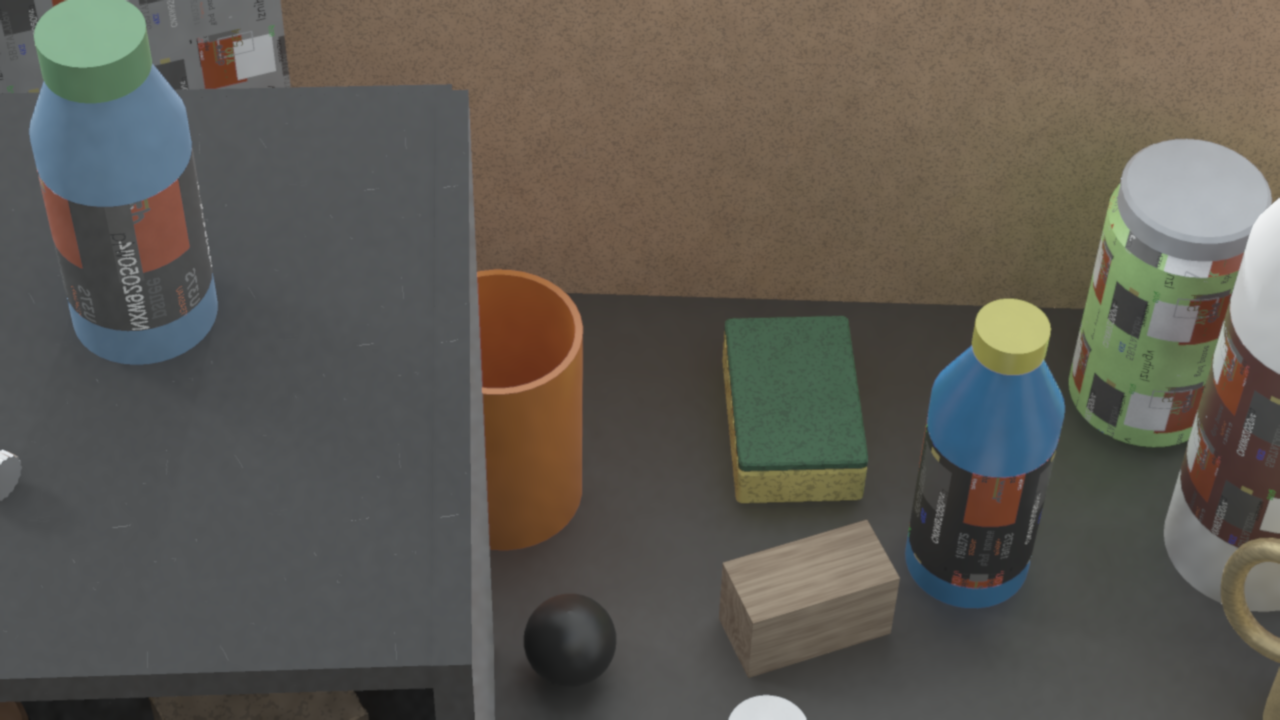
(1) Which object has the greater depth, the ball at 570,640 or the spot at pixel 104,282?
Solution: The ball at 570,640
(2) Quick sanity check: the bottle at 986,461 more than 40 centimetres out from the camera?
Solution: Yes
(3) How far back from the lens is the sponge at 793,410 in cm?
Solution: 110.4 centimetres
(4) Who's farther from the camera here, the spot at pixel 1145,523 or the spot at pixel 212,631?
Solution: The spot at pixel 1145,523
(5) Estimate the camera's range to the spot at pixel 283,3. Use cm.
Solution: 105.8 centimetres
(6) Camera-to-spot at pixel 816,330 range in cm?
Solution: 113.8 centimetres
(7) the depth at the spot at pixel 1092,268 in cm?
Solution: 117.0 centimetres
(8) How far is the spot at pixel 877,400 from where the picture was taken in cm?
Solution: 114.9 centimetres
